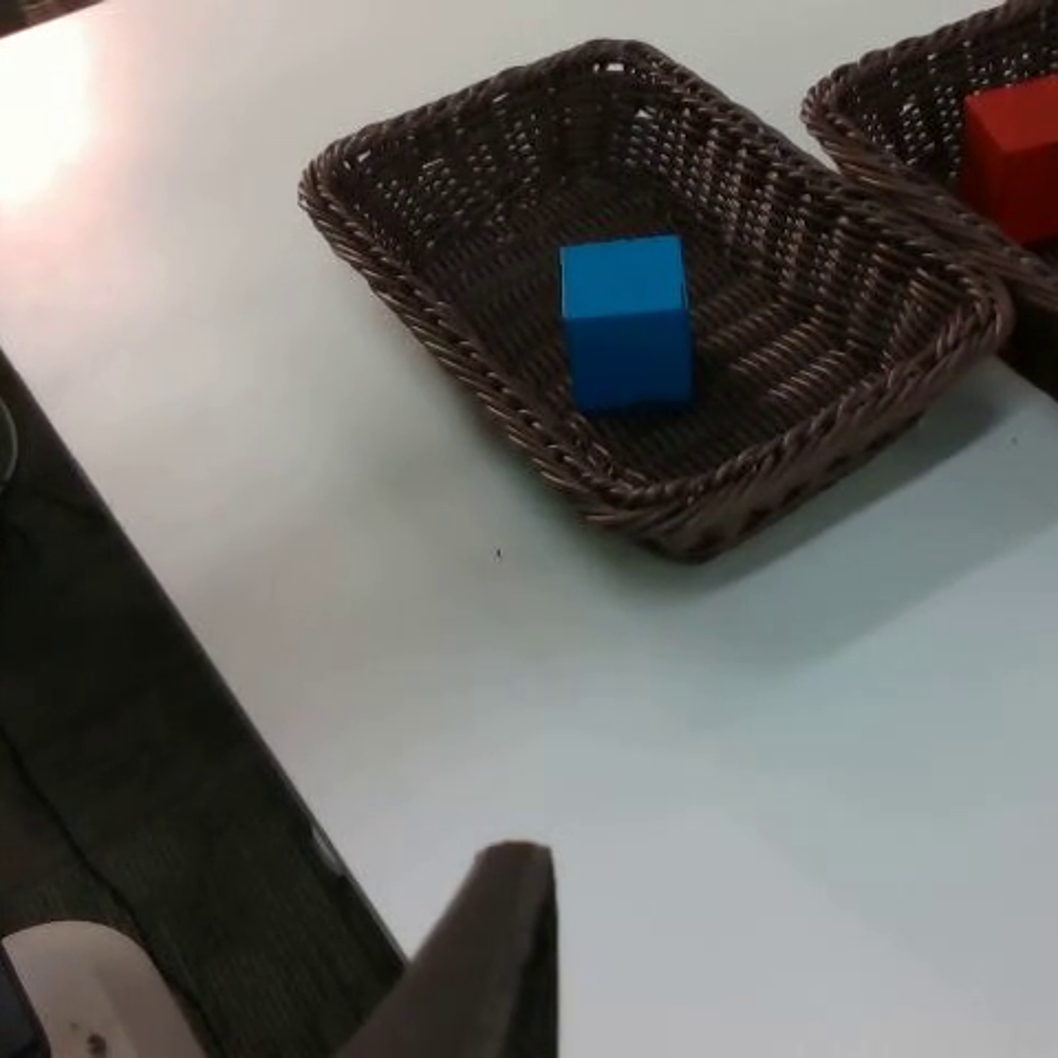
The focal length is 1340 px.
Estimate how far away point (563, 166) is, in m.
0.670
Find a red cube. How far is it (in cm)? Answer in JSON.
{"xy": [1039, 155], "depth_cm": 57.1}
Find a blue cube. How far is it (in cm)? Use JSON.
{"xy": [627, 325], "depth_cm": 52.8}
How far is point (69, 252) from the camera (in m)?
0.686
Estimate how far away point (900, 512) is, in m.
0.526
